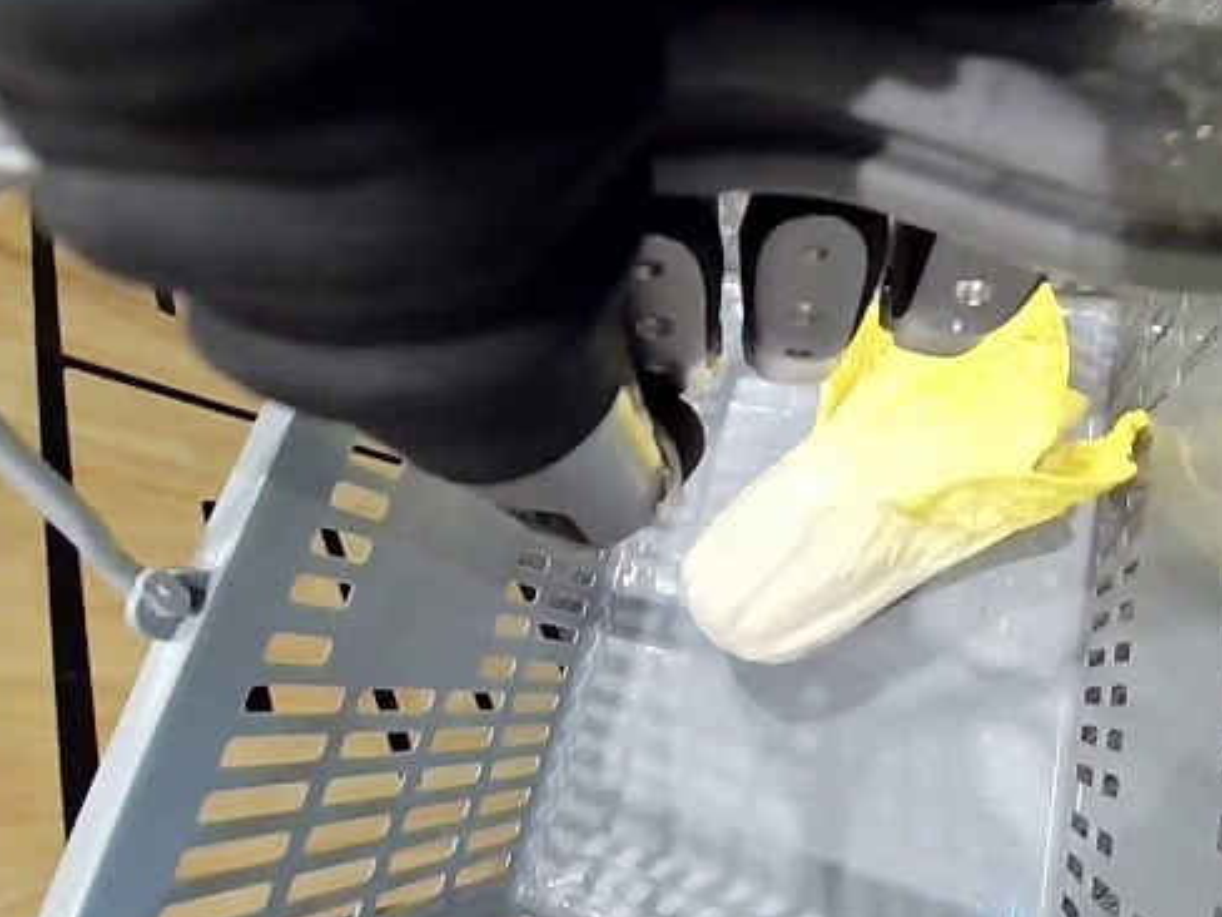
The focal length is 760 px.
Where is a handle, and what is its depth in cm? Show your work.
Pixel: (1195, 86)
Endpoints: (1073, 274), (1085, 14)
Apparent span = sqrt((1085 - 1073)^2 + (274 - 14)^2) = 260 px
Actual span: about 2.0 cm
Depth = focal length * actual span / apparent span = 760 * 2.0 / 260 = 5.8 cm
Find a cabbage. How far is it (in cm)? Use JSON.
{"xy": [897, 499], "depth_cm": 27.5}
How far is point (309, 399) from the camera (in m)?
0.064
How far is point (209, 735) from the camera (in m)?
0.196
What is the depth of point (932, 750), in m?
0.301
